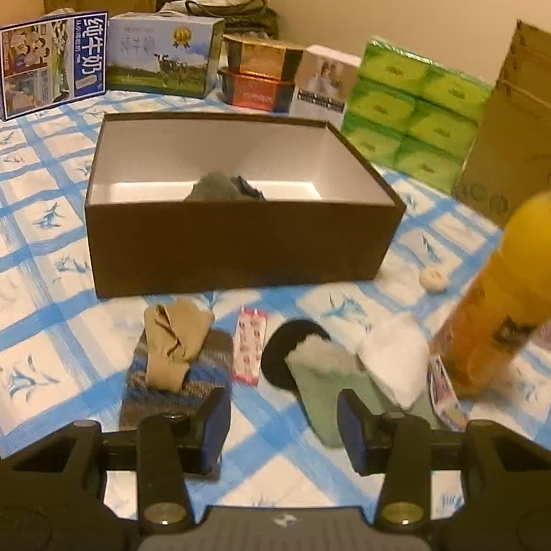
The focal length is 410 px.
Query: If a robot asked for the item further left, in the camera's view, chose wrongly, which did it take, the black disc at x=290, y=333 or the juice bottle at x=541, y=262?
Result: the juice bottle
Query: If the goal is to get the cloth at x=176, y=328 nearer the photo's vertical midline, should I tap its left or right side?
Result: left
Query: Is the black disc the wrong answer to 'which is more to the right in this image, the black disc or the juice bottle at x=541, y=262?'
Result: yes
